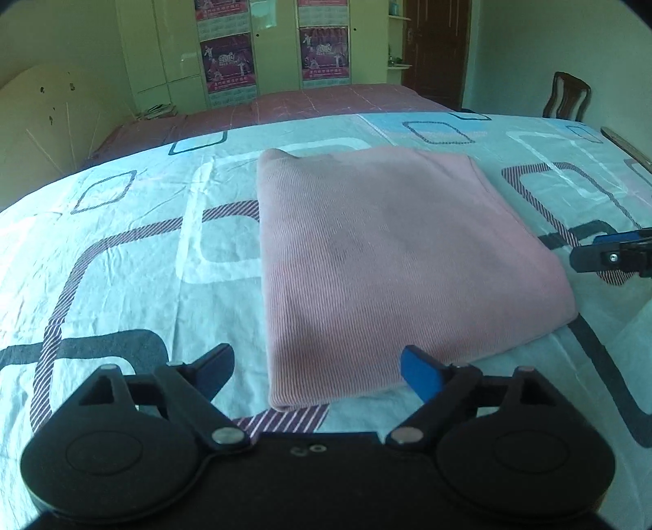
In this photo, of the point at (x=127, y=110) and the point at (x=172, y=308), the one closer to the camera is the point at (x=172, y=308).
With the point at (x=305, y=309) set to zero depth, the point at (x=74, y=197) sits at 18.8 centimeters.
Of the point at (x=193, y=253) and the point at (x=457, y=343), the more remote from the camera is the point at (x=193, y=253).
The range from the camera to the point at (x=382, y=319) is 18.2 centimeters.
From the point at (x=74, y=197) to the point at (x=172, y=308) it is 37.0 centimeters.
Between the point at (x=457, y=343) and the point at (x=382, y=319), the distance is 5.2 centimeters.
